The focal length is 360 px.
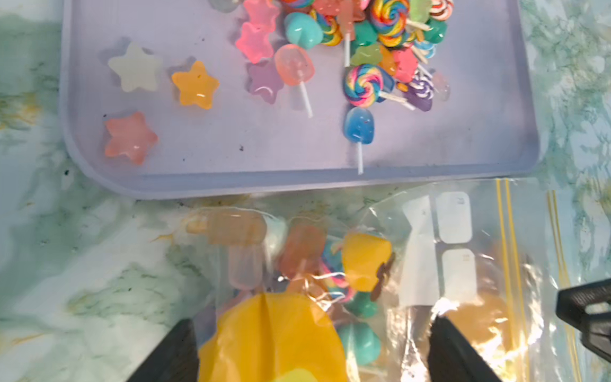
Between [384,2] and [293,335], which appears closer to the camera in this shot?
[293,335]

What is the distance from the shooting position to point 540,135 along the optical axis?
34.5 cm

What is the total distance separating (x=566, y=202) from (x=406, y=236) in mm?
298

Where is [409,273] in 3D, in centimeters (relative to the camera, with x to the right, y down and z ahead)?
(5.7, 4.0, 20.2)

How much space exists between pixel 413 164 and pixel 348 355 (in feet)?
0.436

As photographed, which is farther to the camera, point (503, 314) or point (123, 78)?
point (503, 314)

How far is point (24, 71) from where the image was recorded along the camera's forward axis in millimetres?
141

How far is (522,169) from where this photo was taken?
0.331 meters

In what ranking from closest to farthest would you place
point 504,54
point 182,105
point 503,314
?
point 182,105 → point 503,314 → point 504,54

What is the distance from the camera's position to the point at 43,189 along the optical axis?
146mm

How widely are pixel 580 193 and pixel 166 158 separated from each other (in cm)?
45.6

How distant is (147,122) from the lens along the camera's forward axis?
0.163 m

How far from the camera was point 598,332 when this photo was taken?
19.4cm

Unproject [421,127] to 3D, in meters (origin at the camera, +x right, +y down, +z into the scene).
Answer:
(0.089, -0.046, 0.268)

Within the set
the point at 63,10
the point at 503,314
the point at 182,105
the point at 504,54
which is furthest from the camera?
the point at 504,54

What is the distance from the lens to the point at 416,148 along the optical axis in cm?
26.4

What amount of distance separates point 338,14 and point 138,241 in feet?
0.529

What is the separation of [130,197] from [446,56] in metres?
0.261

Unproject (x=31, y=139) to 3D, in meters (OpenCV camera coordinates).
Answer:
(-0.111, -0.020, 0.143)

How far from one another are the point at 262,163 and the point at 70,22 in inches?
4.15

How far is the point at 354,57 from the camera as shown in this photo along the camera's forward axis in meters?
0.225

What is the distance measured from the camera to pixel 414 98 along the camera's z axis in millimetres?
261
